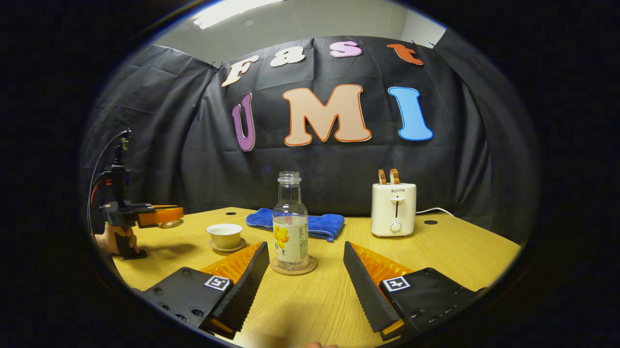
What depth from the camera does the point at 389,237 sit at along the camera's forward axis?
38.7 centimetres

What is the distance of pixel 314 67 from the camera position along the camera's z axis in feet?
2.043

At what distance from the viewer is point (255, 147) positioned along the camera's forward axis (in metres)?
0.735

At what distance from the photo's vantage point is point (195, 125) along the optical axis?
778 millimetres

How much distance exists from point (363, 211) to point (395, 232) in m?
0.269

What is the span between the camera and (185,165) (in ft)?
2.356

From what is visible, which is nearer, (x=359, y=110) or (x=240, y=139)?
(x=359, y=110)

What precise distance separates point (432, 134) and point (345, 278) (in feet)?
2.220

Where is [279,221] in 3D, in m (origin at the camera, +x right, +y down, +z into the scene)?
(-0.053, 0.083, 0.245)

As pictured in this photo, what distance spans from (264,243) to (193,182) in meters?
0.885

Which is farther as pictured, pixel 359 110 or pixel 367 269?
pixel 359 110

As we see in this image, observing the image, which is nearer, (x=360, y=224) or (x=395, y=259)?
(x=395, y=259)

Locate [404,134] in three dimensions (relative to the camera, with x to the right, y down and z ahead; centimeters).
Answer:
(38.9, -20.4, 53.1)

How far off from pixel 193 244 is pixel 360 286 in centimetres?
44.1

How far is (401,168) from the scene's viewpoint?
0.552 metres

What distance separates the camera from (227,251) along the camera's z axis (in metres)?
0.302

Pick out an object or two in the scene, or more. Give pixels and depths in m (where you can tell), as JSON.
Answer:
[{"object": "folded blue towel", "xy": [326, 225], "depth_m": 0.451}, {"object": "teacup", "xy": [225, 235], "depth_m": 0.291}, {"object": "round coaster", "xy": [295, 271], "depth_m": 0.246}, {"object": "white toaster", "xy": [394, 210], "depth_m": 0.365}, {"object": "wooden desk", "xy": [460, 251]}]

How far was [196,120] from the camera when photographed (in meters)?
0.781
